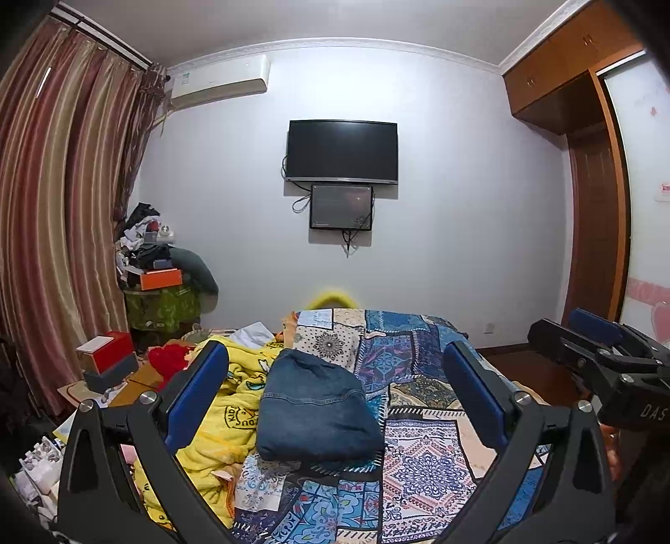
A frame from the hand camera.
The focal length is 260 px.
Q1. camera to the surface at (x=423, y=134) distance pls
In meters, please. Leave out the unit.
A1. 1.57

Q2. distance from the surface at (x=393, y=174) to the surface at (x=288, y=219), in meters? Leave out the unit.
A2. 0.75

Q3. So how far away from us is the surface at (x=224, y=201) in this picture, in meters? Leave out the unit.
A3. 1.67

